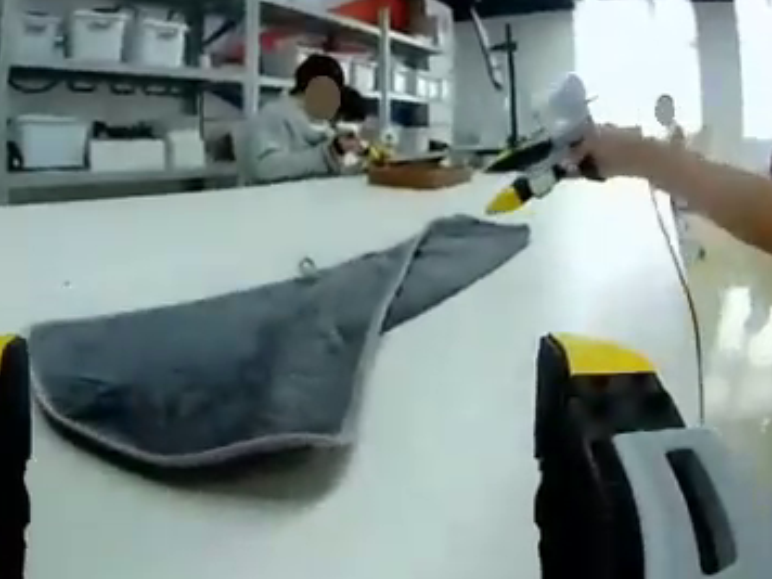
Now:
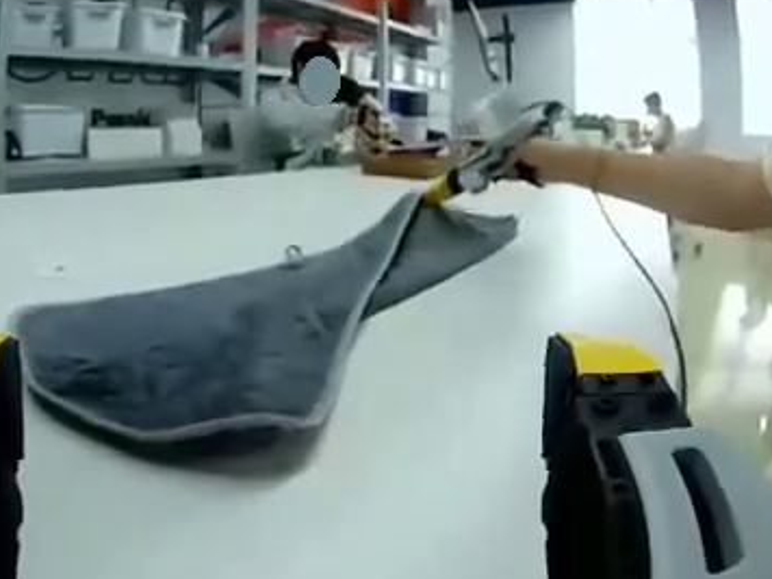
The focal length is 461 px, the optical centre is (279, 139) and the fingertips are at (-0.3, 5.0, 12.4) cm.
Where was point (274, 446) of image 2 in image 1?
[297, 468]
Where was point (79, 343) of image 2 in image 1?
[93, 363]
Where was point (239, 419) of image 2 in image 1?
[261, 441]
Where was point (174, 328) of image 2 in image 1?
[190, 346]
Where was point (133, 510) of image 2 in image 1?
[155, 539]
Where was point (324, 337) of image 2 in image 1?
[344, 352]
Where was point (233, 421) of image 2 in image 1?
[254, 443]
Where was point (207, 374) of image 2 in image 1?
[226, 395]
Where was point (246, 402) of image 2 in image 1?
[266, 423]
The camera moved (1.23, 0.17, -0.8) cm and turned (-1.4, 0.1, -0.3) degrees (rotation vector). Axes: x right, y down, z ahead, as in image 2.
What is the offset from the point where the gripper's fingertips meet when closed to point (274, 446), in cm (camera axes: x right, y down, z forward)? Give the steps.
In image 1: (297, 468)
Lens distortion: too large to triangulate
Estimated depth ~ 21.8 cm
Right of the camera ~ -0.3 cm
Down from the camera ~ 17.4 cm
From the fingertips = (right, down, depth) - fingertips = (-0.3, 17.4, 21.8) - (-0.3, 5.0, 12.4) = (0.0, 12.4, 9.4) cm
Is that point where the fingertips would close? no
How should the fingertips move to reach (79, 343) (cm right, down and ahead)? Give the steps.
In image 1: (93, 363)
Lens distortion: too large to triangulate
Estimated depth ~ 30.1 cm
Right of the camera ~ -15.2 cm
Down from the camera ~ 15.5 cm
From the fingertips = (right, down, depth) - fingertips = (-15.2, 15.5, 30.1) - (-0.3, 5.0, 12.4) = (-14.9, 10.5, 17.7) cm
Is that point where the fingertips would close? no
